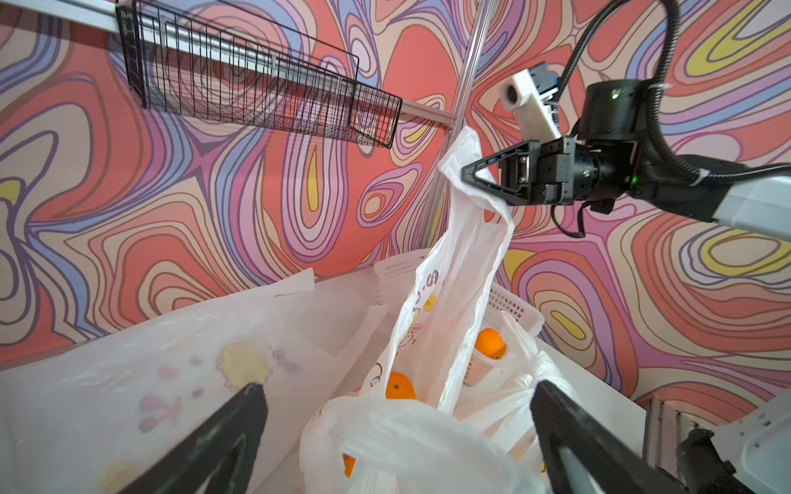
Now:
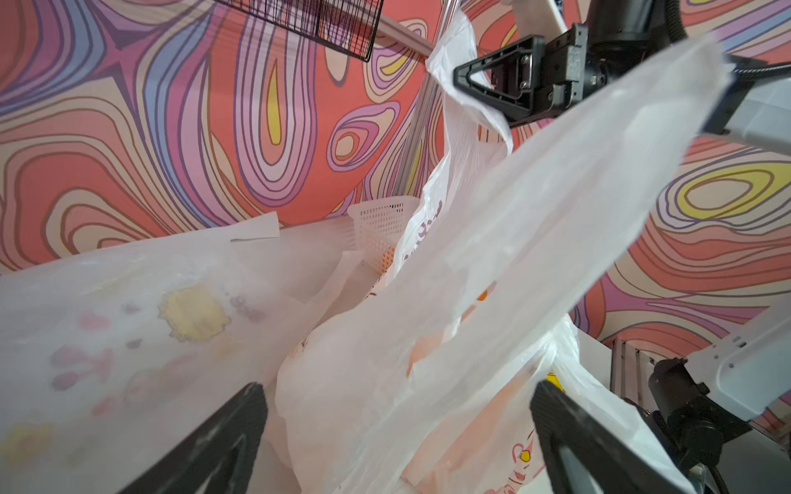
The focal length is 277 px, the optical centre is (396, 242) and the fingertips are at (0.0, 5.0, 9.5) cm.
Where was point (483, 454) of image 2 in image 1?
out of view
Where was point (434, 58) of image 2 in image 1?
[445, 162]
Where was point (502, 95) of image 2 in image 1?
[503, 188]
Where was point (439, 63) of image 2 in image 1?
[449, 165]
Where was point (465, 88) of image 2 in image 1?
[472, 183]
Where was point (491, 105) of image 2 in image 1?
[495, 194]
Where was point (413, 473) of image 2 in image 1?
out of view
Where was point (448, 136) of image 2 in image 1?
[455, 218]
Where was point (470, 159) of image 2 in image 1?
[476, 235]
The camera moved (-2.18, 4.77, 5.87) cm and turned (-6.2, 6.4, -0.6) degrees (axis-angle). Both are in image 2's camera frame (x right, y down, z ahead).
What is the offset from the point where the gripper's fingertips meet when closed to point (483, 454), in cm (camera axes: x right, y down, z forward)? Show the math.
Match in image 1: out of view, so can't triangulate
Depth by eye: about 25.0 cm
Right of the camera: about 7.8 cm
Down from the camera: about 17.9 cm
From the fingertips = (right, down, depth) - fingertips = (7.8, 17.9, 25.0) - (0.0, 5.0, 9.5) = (7.8, 12.9, 15.5) cm
Between the fingers? no
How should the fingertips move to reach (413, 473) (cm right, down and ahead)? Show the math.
Match in image 1: out of view, so can't triangulate
Depth by eye: about 27.7 cm
Right of the camera: about 1.6 cm
Down from the camera: about 21.7 cm
From the fingertips = (right, down, depth) - fingertips = (1.6, 21.7, 27.7) - (0.0, 5.0, 9.5) = (1.6, 16.7, 18.2) cm
Between the fingers? no
